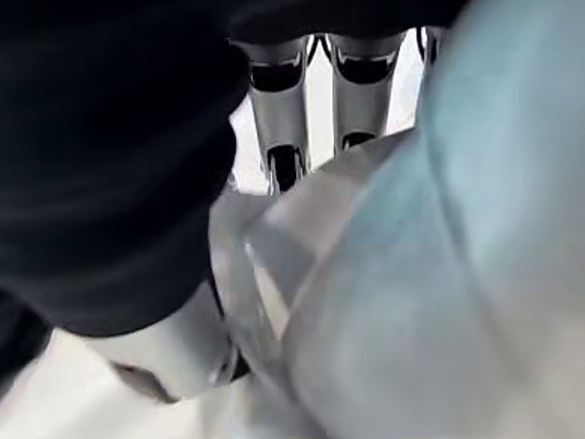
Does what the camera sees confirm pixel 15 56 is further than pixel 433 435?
No

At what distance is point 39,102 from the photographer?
6.6 centimetres

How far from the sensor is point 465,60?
10.1 cm

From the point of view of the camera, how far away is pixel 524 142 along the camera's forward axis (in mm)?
90

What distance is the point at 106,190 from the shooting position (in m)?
0.087

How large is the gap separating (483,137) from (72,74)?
7.5cm

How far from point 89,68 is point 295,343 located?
7.6cm

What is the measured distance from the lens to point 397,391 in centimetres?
10.2

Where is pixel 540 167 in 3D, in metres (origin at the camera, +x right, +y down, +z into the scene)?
(0.046, -0.010, 0.088)

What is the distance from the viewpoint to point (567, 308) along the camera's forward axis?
0.281ft

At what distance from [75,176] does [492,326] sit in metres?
0.081

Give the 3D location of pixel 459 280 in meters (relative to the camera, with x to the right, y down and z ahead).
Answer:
(0.034, 0.013, 0.096)

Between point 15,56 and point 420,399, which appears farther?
point 420,399

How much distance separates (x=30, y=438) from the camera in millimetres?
143

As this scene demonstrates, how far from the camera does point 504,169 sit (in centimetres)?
9.2

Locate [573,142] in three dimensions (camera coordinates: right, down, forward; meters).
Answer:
(0.051, -0.014, 0.085)

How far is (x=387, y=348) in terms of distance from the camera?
0.339 ft

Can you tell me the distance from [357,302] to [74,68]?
0.239ft

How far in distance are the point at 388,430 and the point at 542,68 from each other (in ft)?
0.265

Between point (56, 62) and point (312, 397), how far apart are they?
0.088 m
